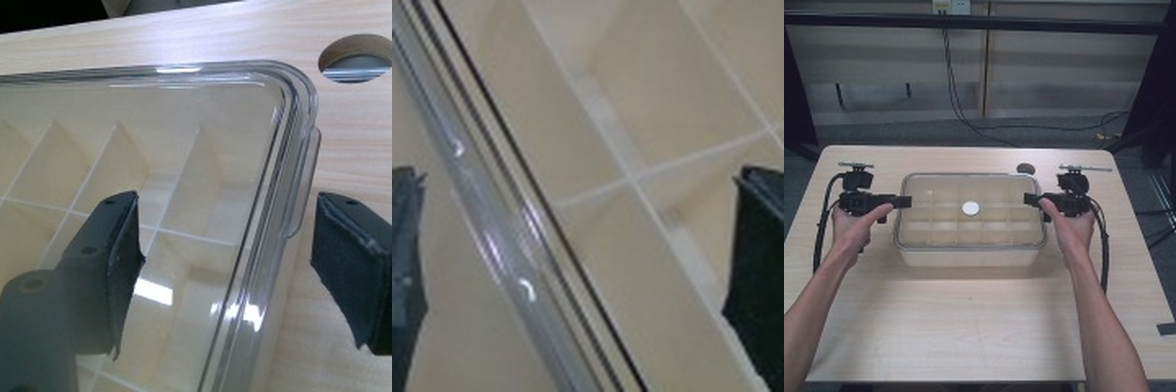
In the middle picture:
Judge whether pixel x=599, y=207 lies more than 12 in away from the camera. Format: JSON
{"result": false}
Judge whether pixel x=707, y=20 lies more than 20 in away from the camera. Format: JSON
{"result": false}
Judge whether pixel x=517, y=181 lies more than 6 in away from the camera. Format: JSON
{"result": false}
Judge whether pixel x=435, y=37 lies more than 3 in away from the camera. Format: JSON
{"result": true}
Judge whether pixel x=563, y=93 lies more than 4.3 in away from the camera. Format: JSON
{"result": true}
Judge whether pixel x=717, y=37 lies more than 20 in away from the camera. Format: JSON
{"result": false}
